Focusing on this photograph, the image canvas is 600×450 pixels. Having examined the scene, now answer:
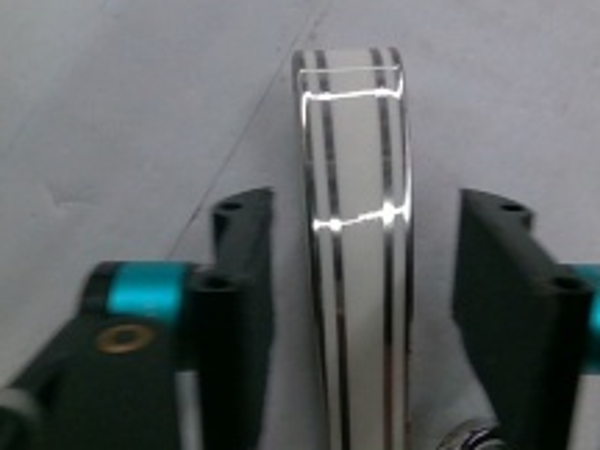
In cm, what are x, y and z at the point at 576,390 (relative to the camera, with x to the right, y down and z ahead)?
(3.3, 2.0, 7.2)

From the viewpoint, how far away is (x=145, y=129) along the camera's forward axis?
0.115m

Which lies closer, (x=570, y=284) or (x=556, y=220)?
(x=570, y=284)

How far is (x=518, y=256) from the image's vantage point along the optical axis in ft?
0.249

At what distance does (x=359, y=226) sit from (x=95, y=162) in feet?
0.172

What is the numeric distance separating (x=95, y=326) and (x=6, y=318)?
0.164 ft

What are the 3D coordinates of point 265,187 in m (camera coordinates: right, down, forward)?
(-0.007, -0.007, 0.114)

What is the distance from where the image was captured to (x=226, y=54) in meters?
0.117

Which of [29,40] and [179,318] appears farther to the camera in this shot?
[29,40]

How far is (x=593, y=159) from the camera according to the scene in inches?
4.62

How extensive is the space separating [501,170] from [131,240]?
0.072 metres

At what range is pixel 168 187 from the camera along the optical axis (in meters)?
0.114

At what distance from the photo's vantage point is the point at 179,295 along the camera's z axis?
0.246ft

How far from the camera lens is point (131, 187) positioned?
113 millimetres

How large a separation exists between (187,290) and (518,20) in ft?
0.290

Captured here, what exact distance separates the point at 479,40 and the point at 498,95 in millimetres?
12

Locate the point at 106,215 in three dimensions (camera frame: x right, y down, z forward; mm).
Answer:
(-36, -2, 113)

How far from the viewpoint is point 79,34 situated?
116 millimetres

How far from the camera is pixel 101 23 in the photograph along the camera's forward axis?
11.6cm

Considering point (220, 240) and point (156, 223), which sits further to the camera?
point (156, 223)
